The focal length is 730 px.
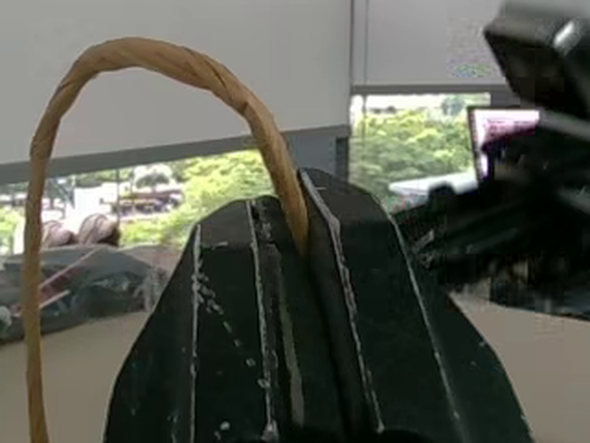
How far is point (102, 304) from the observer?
2.248 feet

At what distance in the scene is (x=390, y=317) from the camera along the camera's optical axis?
0.218ft

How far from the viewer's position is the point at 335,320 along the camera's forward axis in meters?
0.066

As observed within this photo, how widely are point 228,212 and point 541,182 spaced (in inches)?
7.83

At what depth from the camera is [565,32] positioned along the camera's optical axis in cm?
24.3

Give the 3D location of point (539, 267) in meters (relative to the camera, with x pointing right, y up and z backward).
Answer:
(0.085, -0.016, -0.266)

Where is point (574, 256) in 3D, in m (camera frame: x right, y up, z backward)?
(0.096, -0.012, -0.263)

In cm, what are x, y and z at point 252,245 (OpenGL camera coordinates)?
(-0.5, -0.2, -7.6)

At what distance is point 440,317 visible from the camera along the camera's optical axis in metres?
0.068

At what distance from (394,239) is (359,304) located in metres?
0.011

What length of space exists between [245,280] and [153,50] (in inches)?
1.30

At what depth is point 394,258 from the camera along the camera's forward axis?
7.3cm

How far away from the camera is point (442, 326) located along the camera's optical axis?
6.8 cm

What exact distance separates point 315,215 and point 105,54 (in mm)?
36

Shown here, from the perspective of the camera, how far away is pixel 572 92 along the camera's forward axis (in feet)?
0.834

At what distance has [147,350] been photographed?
0.065m
